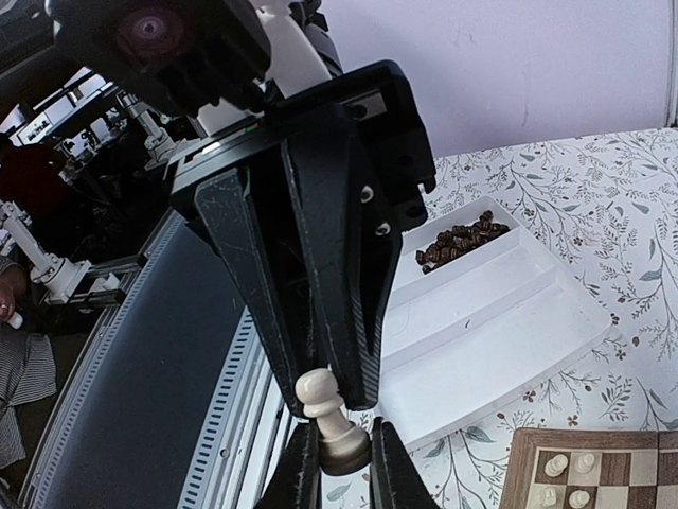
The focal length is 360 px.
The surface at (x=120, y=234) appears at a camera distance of 292 cm.
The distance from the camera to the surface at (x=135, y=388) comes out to 51 cm.
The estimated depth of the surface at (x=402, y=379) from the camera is 38 cm.
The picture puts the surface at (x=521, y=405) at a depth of 31 cm.
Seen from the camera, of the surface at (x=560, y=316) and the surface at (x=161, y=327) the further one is the surface at (x=161, y=327).
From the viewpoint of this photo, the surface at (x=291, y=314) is 10 cm away.
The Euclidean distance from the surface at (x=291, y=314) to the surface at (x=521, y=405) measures 32 cm.
